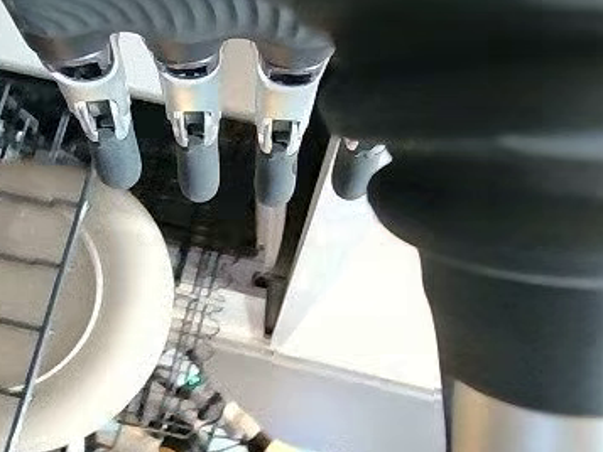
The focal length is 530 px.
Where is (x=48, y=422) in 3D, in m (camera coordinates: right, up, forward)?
(-0.182, -0.141, 0.346)

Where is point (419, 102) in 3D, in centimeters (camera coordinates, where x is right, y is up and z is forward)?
(1.4, 1.5, 7.1)

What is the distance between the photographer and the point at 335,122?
0.085 m

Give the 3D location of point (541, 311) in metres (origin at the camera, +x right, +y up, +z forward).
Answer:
(0.032, -0.012, 0.076)

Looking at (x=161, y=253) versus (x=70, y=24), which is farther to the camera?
(x=161, y=253)

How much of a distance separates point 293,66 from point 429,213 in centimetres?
7.7

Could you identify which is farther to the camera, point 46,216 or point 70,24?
point 46,216

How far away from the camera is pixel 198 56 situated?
0.139m

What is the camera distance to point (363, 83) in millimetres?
76

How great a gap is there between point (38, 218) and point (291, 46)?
1.087ft

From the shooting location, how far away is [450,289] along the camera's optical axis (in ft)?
0.273

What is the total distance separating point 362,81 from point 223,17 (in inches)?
1.34

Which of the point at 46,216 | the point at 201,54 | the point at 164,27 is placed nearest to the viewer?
the point at 164,27

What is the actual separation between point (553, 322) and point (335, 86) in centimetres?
4.5

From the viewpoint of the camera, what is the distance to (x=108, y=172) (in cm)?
19.7

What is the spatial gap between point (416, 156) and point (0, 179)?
40.3 cm

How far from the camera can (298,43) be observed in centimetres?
11.4

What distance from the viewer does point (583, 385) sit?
0.264ft

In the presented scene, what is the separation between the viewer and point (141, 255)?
15.57 inches

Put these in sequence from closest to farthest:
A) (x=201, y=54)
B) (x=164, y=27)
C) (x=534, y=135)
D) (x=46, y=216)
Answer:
(x=534, y=135), (x=164, y=27), (x=201, y=54), (x=46, y=216)

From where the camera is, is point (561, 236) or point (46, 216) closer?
point (561, 236)

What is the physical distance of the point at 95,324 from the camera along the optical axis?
37.0 centimetres

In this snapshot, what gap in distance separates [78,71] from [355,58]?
80 mm
